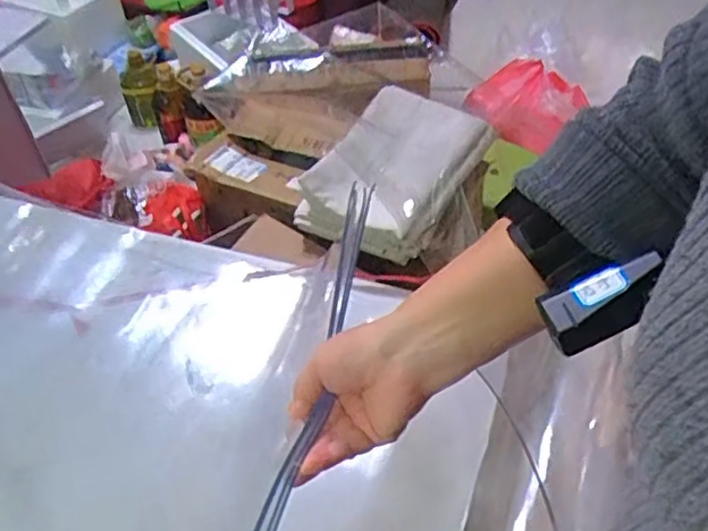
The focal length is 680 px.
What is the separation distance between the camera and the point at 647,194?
356 mm

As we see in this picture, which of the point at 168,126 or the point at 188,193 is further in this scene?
the point at 168,126

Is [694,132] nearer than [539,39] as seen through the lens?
Yes

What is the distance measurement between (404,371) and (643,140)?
7.36 inches

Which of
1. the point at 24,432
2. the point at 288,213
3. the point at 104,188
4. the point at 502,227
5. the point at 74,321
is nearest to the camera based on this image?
the point at 502,227

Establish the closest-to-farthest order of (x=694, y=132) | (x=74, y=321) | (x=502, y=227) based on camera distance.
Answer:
(x=694, y=132)
(x=502, y=227)
(x=74, y=321)

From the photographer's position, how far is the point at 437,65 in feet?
6.302

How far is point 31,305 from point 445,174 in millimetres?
788

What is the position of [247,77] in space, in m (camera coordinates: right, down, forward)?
(-0.283, -0.500, 1.802)

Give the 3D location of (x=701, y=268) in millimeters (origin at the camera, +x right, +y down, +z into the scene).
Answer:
(113, 1, 219)

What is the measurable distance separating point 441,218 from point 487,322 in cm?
89.4

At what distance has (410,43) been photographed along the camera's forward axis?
203.1cm

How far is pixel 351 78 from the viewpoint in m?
1.748

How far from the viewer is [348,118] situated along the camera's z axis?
1528 mm

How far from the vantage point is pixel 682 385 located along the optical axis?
0.207 metres

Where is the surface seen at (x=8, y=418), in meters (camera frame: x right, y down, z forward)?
(-0.322, 0.142, 0.630)

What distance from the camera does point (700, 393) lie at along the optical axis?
19.9 centimetres

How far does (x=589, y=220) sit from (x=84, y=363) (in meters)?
0.536

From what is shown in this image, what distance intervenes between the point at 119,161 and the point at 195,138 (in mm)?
250

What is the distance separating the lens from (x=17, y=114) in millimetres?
2027

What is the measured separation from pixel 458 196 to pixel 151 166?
1.207 meters

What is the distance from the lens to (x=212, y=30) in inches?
103.97

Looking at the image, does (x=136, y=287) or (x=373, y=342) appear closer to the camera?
(x=373, y=342)
